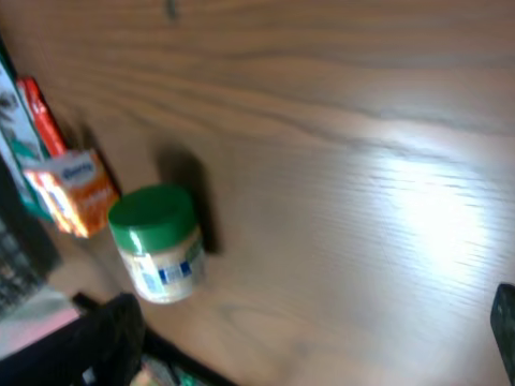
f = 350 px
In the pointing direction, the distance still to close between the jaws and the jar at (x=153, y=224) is 15.8 centimeters.
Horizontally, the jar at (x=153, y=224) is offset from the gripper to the left.
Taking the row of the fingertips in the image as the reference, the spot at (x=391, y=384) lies below it.
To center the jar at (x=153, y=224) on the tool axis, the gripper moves 11.9 centimeters to the left and 6.2 centimeters down.
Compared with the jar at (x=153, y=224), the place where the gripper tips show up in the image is lower.
